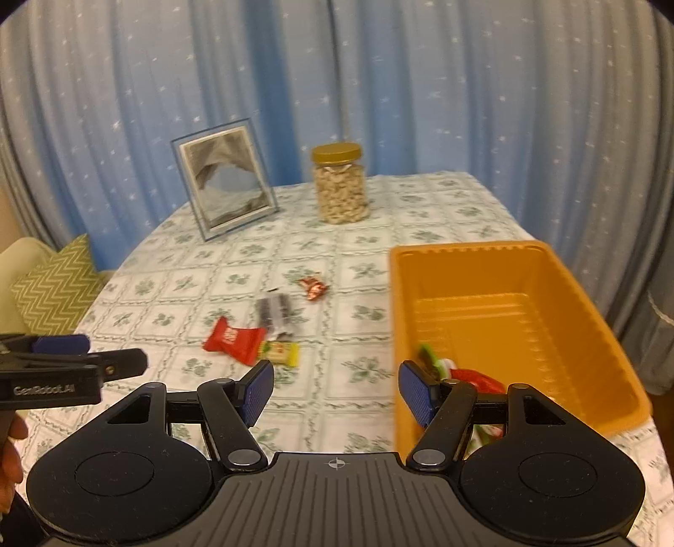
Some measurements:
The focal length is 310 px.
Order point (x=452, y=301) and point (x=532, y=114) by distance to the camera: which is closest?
point (x=452, y=301)
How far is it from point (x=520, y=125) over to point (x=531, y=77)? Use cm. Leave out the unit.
16
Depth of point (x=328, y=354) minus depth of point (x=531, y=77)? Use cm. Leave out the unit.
-28
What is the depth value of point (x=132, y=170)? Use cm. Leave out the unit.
82
